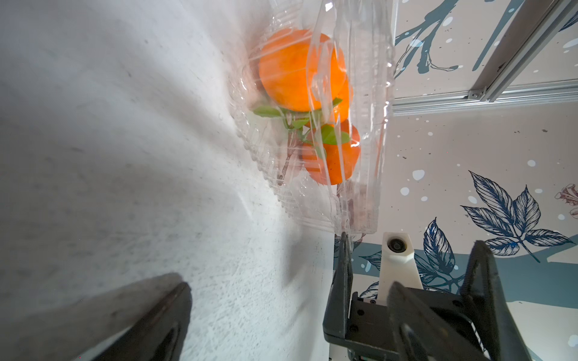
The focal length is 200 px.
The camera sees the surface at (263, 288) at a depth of 174 mm.
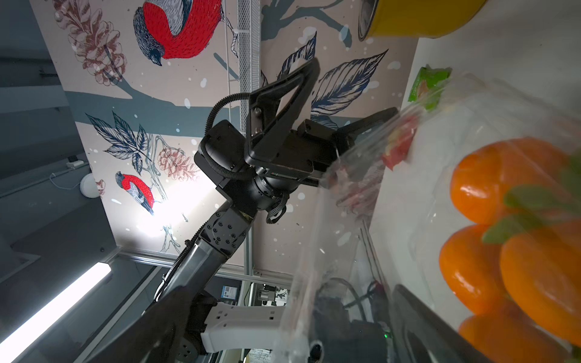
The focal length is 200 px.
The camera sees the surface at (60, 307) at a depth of 618 mm.
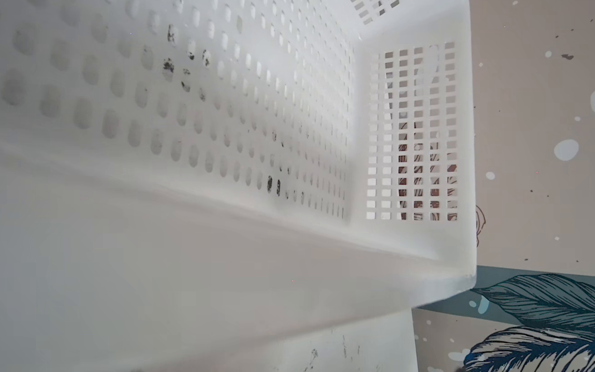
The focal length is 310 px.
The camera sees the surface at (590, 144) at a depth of 367 mm.
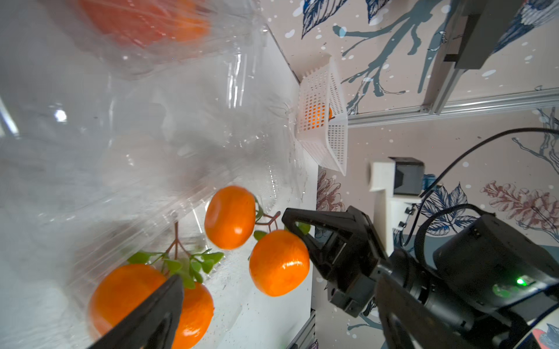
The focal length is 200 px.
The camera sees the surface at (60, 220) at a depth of 151 mm.
